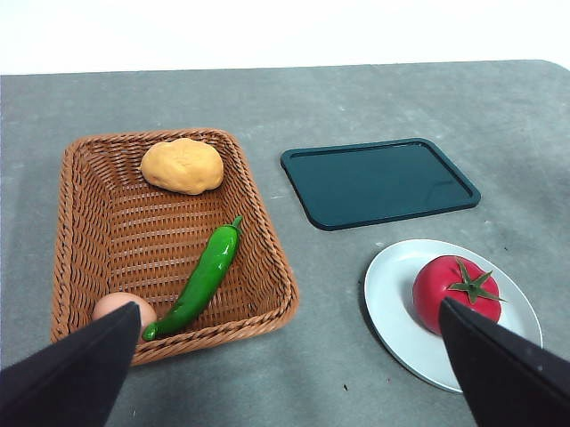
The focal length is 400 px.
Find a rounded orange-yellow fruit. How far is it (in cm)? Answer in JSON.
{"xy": [183, 165], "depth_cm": 46.0}
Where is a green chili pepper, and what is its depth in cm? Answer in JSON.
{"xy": [203, 277], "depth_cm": 38.7}
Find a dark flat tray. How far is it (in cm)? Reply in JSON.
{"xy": [378, 183], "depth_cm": 58.8}
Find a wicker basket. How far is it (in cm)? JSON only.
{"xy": [89, 222], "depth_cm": 41.8}
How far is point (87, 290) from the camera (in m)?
0.364
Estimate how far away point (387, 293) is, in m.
0.448
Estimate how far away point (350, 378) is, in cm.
37.6
